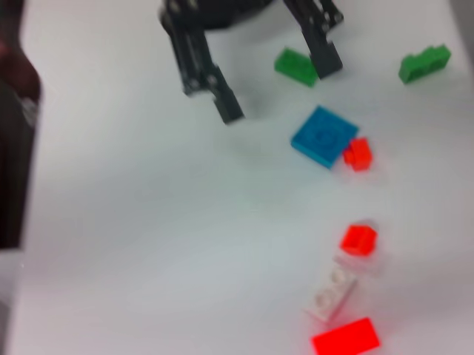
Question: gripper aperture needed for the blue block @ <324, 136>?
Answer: 0.030 metres

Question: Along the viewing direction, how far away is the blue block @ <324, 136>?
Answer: 0.284 metres

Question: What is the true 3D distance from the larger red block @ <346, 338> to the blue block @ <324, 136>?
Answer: 0.121 metres

